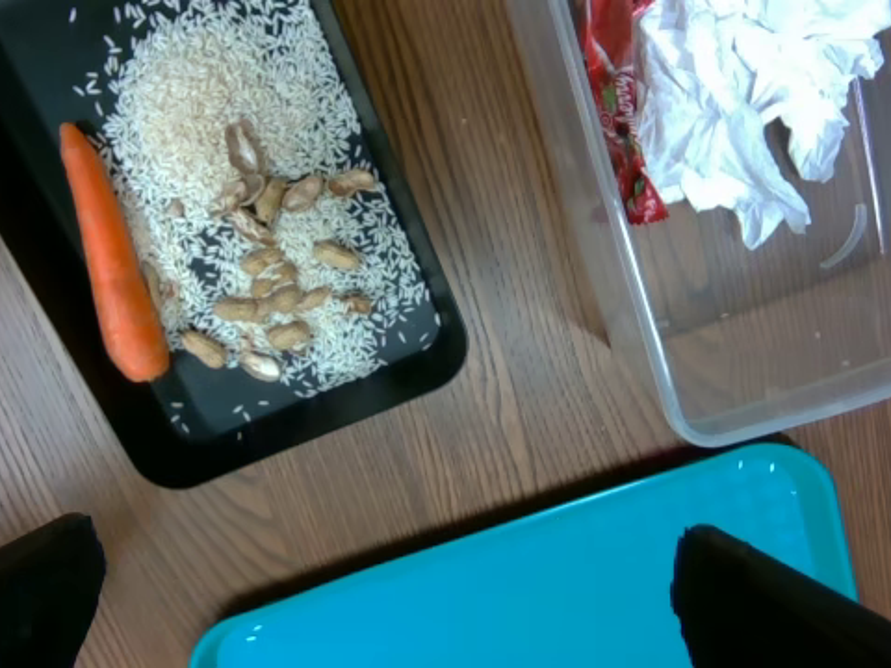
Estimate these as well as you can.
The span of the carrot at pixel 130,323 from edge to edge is 2.3 cm.
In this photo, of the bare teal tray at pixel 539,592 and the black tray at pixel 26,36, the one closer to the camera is the black tray.
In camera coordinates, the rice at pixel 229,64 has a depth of 29.6 cm.
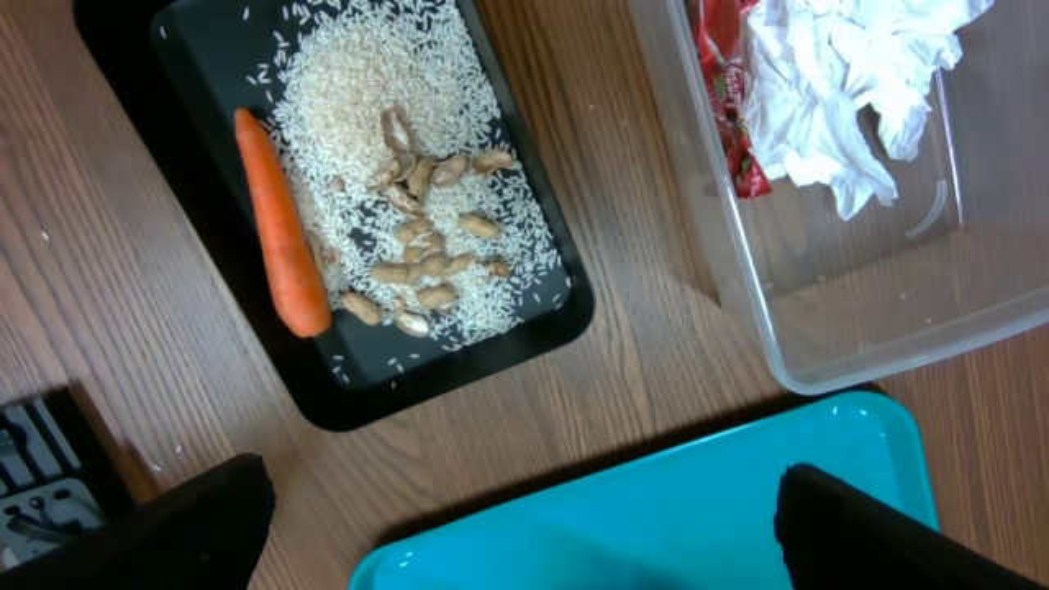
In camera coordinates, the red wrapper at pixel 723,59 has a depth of 27.1 cm.
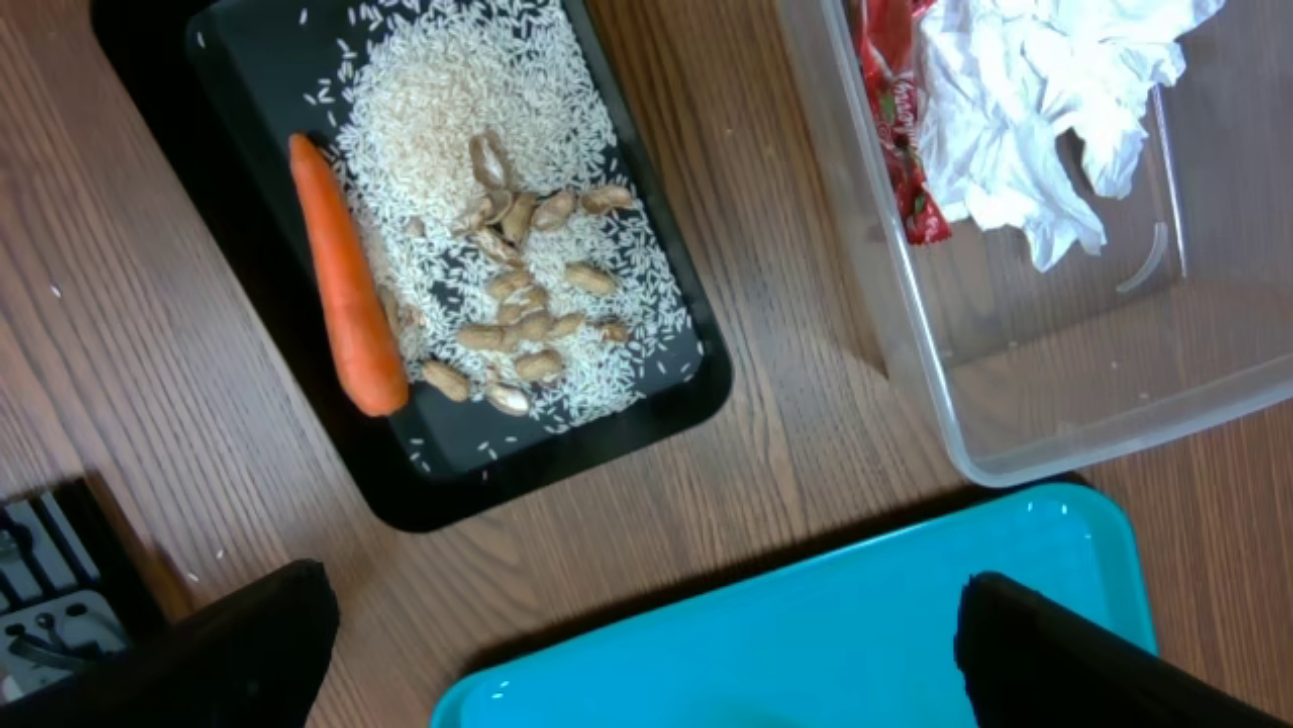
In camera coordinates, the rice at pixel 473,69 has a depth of 29.6 cm.
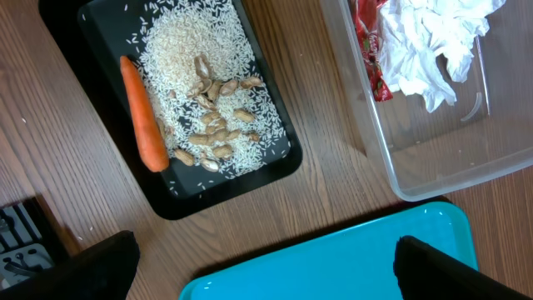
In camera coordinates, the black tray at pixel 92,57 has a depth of 30.0 cm.
